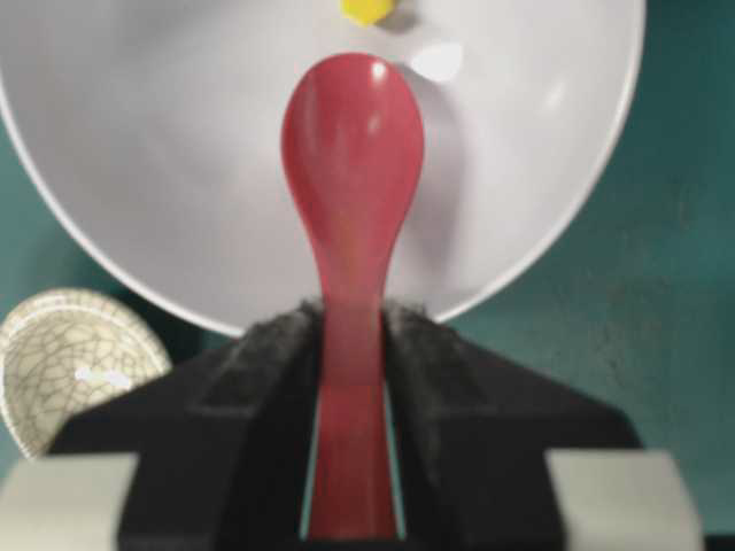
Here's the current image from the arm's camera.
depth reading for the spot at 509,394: 4 in
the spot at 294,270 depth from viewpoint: 9 in
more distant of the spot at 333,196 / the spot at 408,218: the spot at 408,218
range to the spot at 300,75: 9 in
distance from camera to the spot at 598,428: 3 in
